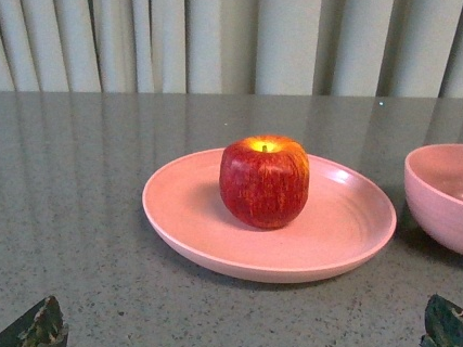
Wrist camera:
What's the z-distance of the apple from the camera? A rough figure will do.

about 307 millimetres

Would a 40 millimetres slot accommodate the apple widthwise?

no

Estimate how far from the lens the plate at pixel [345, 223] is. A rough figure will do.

about 348 millimetres

